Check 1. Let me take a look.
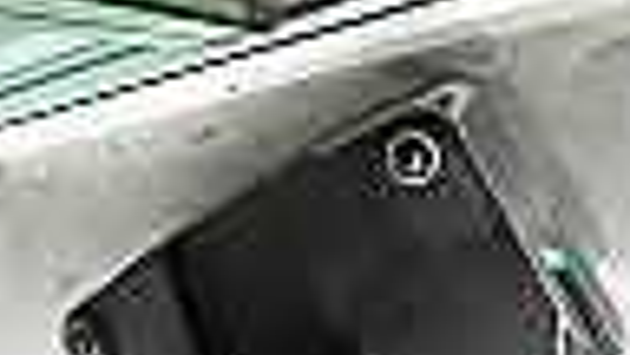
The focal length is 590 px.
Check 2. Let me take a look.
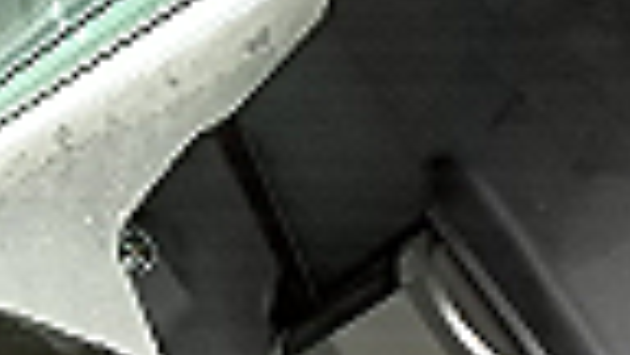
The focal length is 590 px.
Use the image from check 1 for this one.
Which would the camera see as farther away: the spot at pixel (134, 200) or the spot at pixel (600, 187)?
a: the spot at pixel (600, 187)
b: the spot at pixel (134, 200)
b
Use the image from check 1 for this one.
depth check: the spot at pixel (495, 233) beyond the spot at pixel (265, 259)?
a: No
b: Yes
a
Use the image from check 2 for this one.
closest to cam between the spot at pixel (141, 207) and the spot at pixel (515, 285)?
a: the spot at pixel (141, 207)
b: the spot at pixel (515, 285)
b
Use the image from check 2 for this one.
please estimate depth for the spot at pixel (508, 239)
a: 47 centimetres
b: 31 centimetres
a
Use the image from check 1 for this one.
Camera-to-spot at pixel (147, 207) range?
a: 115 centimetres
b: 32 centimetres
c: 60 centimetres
a
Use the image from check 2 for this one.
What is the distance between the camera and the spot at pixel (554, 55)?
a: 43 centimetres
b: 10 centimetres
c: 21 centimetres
a
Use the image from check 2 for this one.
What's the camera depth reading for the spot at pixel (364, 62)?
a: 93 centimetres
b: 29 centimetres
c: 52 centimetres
c
